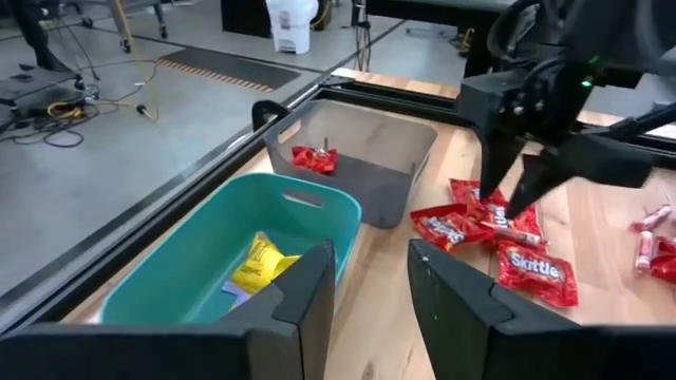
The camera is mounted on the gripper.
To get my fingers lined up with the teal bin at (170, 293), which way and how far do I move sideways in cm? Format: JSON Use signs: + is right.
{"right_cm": -15.9}
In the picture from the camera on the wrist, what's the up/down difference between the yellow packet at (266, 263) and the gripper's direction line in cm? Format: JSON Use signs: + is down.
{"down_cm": 12.0}
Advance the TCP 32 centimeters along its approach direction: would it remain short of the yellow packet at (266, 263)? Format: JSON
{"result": false}
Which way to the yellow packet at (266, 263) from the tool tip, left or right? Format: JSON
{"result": "left"}
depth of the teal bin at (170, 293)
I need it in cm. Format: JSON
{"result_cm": 29.7}
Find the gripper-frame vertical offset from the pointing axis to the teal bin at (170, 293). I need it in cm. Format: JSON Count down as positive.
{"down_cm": 12.9}
